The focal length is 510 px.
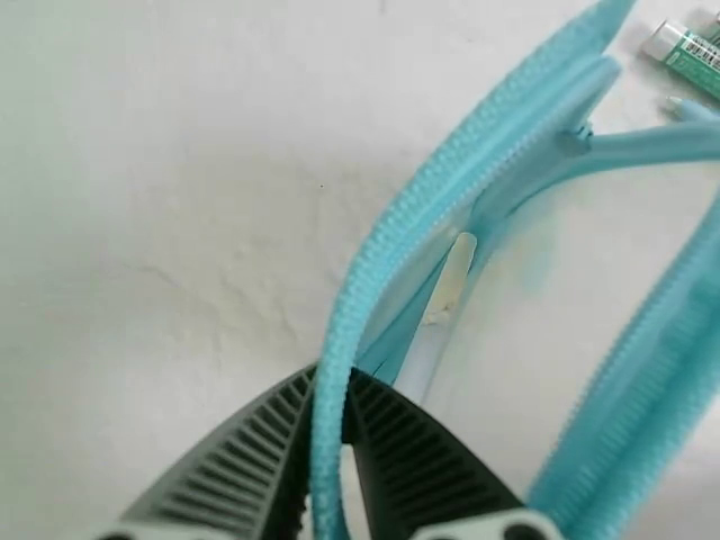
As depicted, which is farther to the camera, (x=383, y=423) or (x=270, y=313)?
(x=270, y=313)

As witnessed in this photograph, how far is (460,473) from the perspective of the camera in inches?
3.62

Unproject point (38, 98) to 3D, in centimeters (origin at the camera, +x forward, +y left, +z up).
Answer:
(31.1, 19.7, 10.6)

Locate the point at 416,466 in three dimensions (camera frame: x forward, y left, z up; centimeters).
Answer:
(9.6, -1.0, -3.7)

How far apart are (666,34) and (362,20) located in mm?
173

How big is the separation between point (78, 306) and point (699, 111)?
0.374m

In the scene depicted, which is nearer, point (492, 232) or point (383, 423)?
point (383, 423)

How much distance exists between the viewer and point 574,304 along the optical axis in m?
0.287

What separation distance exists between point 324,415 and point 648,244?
0.247 m

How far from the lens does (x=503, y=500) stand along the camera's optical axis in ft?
0.279

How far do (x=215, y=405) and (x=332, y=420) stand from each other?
19.8cm

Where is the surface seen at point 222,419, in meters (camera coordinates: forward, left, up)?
(0.288, 0.079, -0.083)

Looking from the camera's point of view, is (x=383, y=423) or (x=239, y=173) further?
(x=239, y=173)

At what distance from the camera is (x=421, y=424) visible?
107 millimetres

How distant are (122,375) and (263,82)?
0.190 meters

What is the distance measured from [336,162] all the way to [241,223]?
6.7 cm

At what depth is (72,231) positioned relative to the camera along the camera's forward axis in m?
0.303

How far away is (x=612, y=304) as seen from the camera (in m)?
0.286

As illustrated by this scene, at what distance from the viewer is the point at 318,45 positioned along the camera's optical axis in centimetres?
30.4

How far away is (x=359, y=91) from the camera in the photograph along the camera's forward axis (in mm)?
301

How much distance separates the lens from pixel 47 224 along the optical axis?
30.4cm
